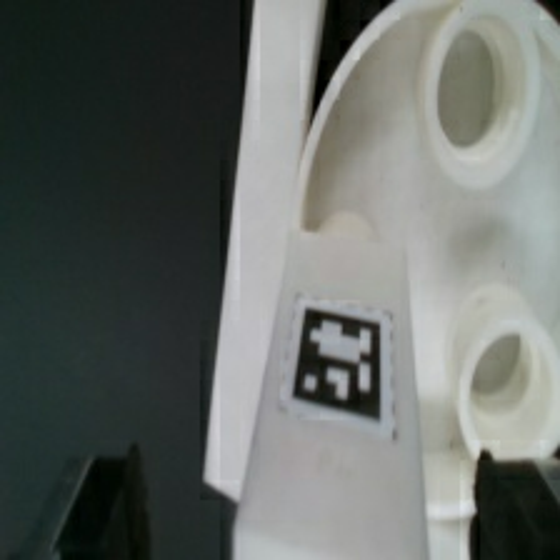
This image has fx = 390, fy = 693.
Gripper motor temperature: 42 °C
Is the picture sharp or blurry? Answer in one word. Blurry
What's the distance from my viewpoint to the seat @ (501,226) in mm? 147mm
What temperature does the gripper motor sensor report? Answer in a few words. 42 °C
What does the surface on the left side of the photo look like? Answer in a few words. A plain, dark surface
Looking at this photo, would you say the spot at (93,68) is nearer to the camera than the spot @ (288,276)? Nope
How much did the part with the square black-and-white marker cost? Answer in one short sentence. I can't tell its cost from the photo.
